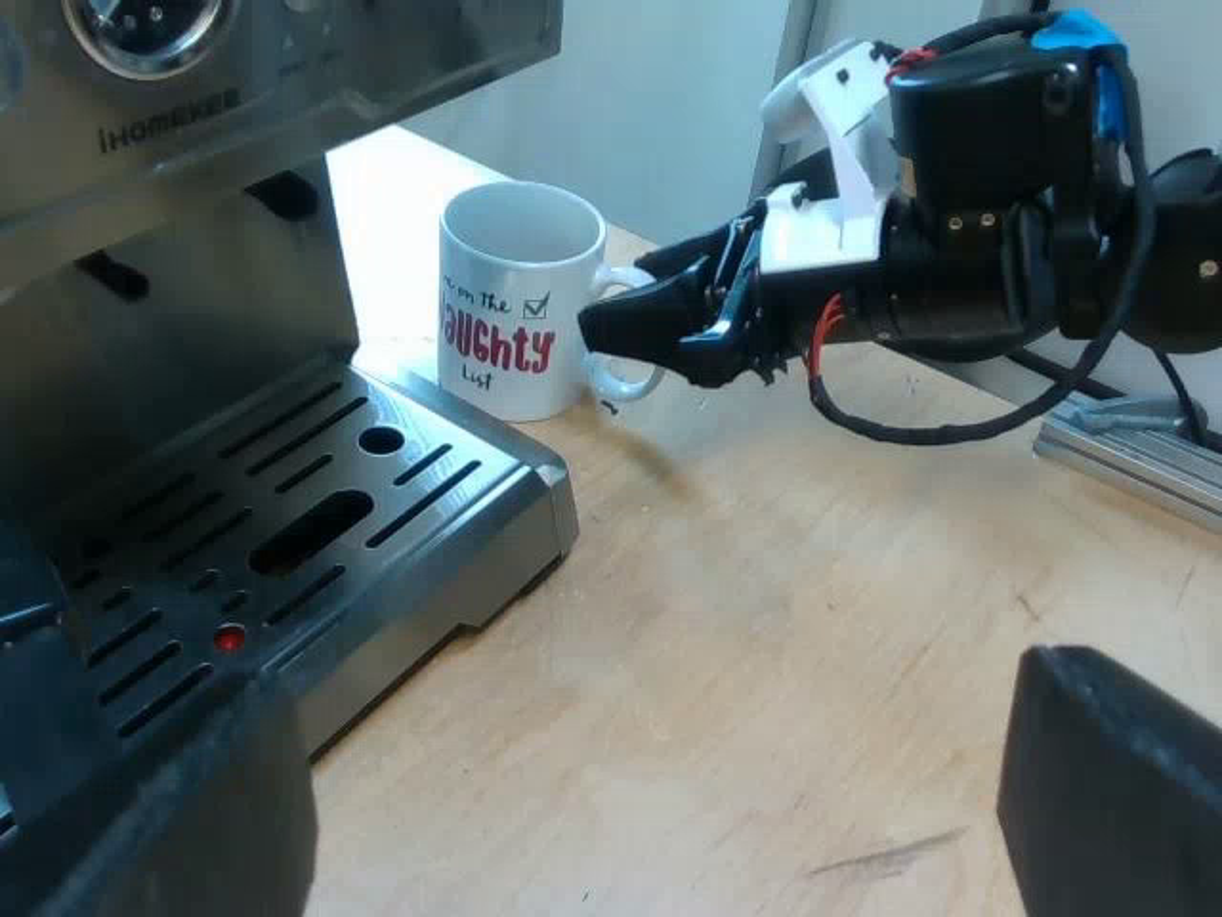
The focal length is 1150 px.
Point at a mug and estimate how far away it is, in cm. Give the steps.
Pixel: (512, 297)
Edge pixels: (550, 186), (550, 415)
Span in pixels = 415 - 186 = 229 px
Real span ≈ 11.7 cm
Depth = focal length · real span / span in pixels = 1150 · 11.7 / 229 = 58.8 cm
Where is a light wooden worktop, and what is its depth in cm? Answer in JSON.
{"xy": [821, 631], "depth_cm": 51.0}
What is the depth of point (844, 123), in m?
0.464
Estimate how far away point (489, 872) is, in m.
0.405
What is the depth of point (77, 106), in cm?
24.5
